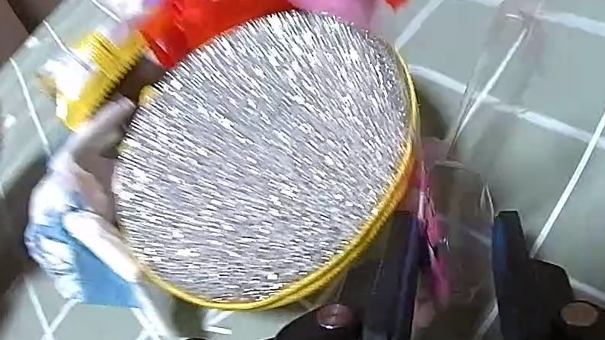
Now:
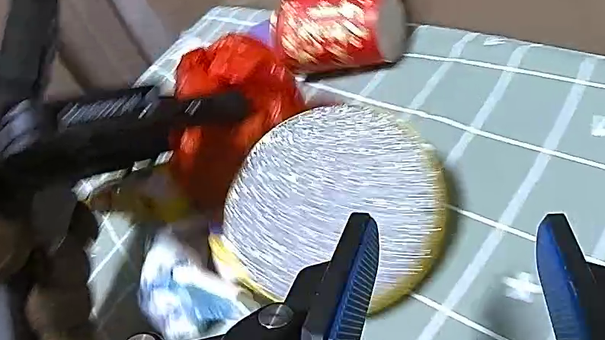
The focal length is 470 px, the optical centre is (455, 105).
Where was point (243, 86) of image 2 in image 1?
moved
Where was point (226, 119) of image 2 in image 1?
moved
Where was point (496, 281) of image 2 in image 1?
out of view
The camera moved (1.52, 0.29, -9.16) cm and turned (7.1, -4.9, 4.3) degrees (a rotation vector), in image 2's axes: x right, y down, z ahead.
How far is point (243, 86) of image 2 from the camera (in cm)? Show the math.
Match in image 1: it moved, so can't triangulate
Depth by eye ≈ 24.7 cm
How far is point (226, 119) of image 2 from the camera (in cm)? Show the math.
Match in image 1: it moved, so can't triangulate
Depth by eye ≈ 23.2 cm
